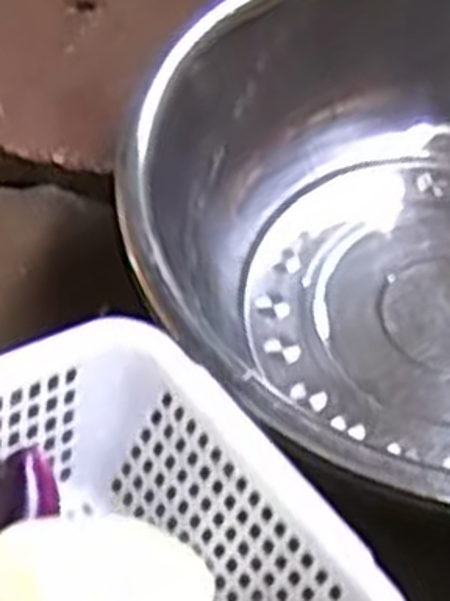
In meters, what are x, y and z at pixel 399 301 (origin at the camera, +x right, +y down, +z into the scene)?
(0.134, 0.001, 0.888)

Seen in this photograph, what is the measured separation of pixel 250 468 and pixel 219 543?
4.0cm

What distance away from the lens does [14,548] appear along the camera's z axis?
1.511ft

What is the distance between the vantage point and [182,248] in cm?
81.6

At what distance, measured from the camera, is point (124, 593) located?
46.8 cm

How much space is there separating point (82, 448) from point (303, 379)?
0.979ft

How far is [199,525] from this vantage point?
55.6cm

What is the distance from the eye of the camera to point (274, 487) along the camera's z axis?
0.529 metres

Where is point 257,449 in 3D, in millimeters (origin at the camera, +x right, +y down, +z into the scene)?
(15, 69, 537)

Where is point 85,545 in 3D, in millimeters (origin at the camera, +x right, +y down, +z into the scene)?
(-57, 99, 474)

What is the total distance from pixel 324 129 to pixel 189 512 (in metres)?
0.428

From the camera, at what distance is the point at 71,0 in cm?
110.7

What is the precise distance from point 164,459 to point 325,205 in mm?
403

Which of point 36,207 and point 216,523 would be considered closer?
point 216,523

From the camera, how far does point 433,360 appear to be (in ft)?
2.818

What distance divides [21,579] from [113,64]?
2.302 feet

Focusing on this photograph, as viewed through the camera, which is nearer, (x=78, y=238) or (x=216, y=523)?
(x=216, y=523)

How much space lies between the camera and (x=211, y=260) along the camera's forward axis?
0.845 metres

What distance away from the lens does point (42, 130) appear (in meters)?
1.052

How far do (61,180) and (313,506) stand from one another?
51.3 centimetres
